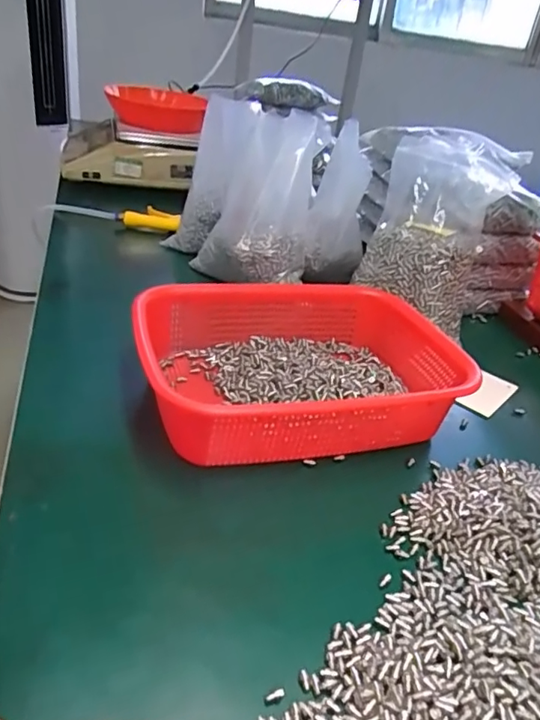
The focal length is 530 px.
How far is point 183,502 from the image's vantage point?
15.62 inches

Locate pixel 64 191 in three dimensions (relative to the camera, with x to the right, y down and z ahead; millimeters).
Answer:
(-407, -334, 1055)

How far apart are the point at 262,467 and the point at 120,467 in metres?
0.111

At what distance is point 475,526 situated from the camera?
0.393m

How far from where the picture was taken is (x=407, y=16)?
225.5 cm

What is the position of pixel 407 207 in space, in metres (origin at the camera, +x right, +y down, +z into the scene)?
(0.173, -0.192, 0.672)

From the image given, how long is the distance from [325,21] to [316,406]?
1522 millimetres

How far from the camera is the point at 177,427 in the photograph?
390mm

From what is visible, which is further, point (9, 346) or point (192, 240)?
point (9, 346)

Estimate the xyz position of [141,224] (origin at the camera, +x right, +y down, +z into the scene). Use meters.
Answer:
(-0.211, -0.222, 0.878)

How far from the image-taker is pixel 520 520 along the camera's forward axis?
0.390 meters

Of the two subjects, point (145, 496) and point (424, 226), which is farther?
point (424, 226)

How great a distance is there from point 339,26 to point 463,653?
1.721 m

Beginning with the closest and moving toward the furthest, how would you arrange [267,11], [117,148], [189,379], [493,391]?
1. [189,379]
2. [493,391]
3. [117,148]
4. [267,11]

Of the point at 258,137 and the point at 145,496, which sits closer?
the point at 145,496

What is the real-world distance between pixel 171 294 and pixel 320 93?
90.2cm

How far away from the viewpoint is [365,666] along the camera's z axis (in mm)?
297

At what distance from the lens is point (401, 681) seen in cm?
29.1

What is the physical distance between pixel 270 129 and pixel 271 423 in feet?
1.268

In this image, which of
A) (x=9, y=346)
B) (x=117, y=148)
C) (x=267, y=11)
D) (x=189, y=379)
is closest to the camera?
(x=189, y=379)

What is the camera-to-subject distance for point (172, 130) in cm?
102.8

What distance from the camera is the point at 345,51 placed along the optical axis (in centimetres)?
163.7

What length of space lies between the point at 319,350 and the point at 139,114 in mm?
698
